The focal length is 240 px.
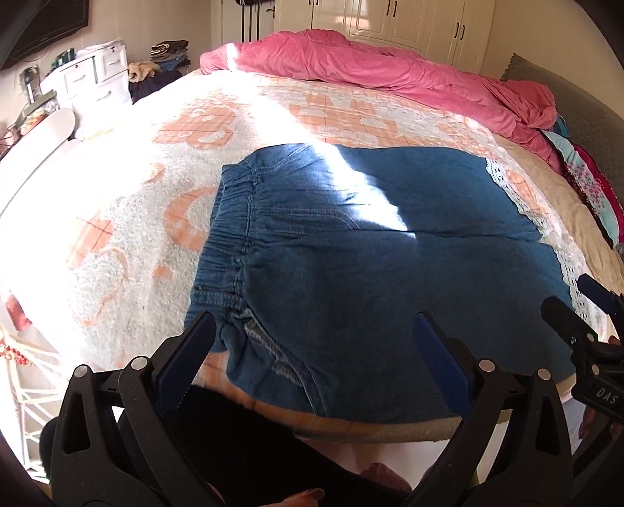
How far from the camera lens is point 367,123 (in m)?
0.43

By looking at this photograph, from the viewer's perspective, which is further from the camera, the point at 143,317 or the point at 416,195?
the point at 416,195

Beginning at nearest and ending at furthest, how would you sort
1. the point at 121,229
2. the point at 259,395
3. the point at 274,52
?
the point at 259,395 < the point at 121,229 < the point at 274,52

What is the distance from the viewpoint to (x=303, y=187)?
9.21 inches

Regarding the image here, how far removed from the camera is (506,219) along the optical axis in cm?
27.0

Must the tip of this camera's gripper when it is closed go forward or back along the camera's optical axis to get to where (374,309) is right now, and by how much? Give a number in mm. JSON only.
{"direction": "forward", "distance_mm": 38}

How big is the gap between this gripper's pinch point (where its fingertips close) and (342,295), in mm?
48

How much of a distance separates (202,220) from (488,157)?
594 millimetres

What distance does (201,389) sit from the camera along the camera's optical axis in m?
0.14

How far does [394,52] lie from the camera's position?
987mm

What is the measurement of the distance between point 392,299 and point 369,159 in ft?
0.65

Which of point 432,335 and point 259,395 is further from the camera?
point 259,395

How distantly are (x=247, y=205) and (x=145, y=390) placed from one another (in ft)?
0.60

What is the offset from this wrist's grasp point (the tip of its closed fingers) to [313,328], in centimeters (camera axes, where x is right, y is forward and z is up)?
(0.1, 2.0, -1.8)

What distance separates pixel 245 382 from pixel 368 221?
0.17 metres

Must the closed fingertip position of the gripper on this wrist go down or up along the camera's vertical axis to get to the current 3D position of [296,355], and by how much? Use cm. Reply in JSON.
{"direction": "down", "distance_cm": 3.2}

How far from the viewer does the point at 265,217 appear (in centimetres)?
20.8

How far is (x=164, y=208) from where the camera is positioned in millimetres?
227

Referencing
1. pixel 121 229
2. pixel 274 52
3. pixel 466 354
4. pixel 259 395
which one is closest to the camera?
pixel 466 354

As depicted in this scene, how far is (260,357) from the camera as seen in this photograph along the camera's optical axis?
5.53 inches

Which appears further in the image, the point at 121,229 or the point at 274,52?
the point at 274,52

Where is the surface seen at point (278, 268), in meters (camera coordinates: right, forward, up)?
(-0.025, 0.176, -0.015)

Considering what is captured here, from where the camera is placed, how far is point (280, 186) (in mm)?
232

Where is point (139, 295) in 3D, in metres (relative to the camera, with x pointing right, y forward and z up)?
(-0.151, 0.168, -0.042)

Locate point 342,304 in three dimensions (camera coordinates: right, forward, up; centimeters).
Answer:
(2.2, 16.8, -4.0)

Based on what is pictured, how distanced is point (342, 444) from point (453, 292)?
0.16m

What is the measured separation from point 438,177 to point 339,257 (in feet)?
0.73
